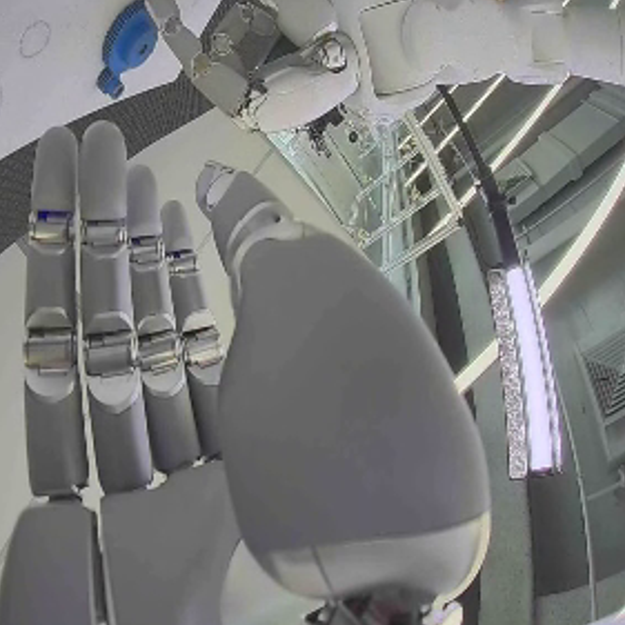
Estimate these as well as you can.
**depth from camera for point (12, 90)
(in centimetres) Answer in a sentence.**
That's 10.8 cm.

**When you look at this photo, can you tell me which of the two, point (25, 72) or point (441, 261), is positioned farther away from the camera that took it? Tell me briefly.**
point (441, 261)

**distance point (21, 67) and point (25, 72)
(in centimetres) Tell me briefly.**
Close to 0.7 cm.

